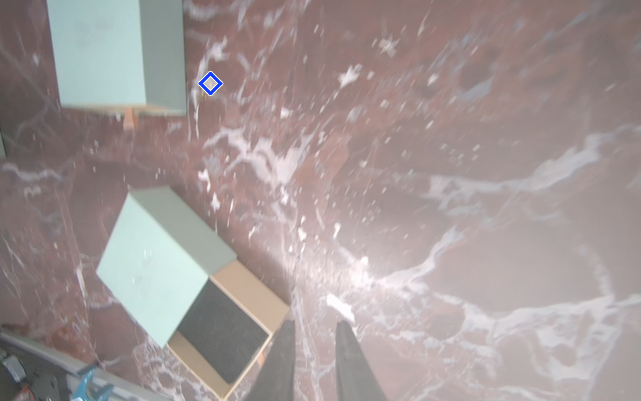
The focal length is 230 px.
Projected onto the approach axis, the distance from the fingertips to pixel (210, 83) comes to 13 cm.
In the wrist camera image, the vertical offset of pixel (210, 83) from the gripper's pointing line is 9 cm up.
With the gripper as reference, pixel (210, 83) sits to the left.
